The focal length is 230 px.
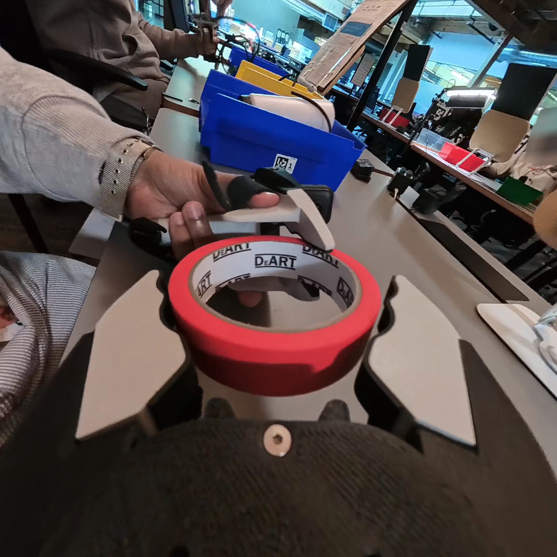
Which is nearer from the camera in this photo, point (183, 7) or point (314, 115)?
point (314, 115)

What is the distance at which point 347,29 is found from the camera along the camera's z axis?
1.009m

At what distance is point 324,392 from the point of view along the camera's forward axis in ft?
0.612

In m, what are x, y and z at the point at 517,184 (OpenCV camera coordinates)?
(1.516, -0.596, 1.485)

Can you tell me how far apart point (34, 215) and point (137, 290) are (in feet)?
4.799

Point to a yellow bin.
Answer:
(262, 75)

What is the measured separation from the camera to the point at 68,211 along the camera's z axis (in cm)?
115.9

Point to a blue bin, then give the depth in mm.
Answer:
(271, 141), 394 mm

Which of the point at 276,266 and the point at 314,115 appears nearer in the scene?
the point at 276,266

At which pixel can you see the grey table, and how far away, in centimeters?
(407, 241), 45.5 centimeters

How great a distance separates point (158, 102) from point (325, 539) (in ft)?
3.731

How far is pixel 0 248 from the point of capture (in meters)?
0.920

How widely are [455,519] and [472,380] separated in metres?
0.040

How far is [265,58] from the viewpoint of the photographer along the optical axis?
417.1 centimetres

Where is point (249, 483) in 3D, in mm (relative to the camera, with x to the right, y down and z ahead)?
(-5, 39, 44)

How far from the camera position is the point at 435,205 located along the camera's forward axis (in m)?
0.600

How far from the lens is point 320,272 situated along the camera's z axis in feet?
0.474

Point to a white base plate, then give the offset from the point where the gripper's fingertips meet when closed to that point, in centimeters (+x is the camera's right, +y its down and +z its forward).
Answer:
[512,325], offset (35.4, 7.8, 20.7)

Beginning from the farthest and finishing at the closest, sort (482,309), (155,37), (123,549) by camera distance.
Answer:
(155,37) > (482,309) > (123,549)

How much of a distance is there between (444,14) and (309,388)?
827.8cm

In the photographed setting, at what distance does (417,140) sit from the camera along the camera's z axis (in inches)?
89.50
